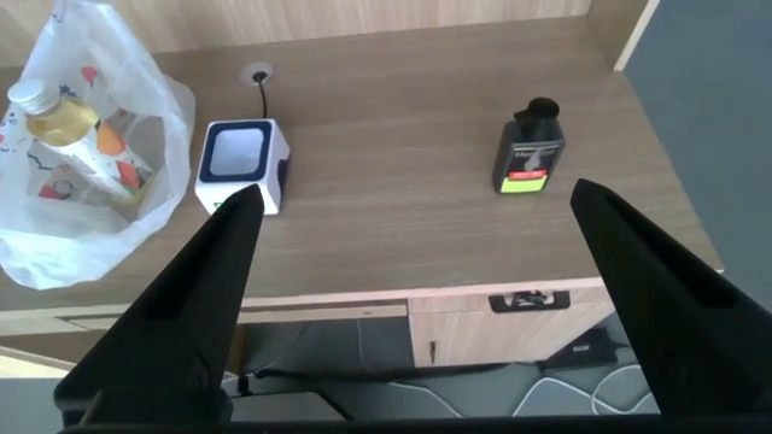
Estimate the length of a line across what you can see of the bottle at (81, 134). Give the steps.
True span ≈ 6.5 cm
Opposite edges: (63, 159), (98, 114)
Span in the image = √((98 - 63)² + (159 - 114)²) = 57 px
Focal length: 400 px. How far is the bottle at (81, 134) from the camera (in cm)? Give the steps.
Distance = focal length · true span / span in the image = 400 · 6.5 / 57 = 45.6 cm
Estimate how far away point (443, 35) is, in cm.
67.7
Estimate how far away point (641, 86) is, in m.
1.561
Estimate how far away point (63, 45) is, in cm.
47.9
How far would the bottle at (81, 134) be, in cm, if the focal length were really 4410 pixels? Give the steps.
Distance = focal length · true span / span in the image = 4410 · 6.5 / 57 = 502.9 cm
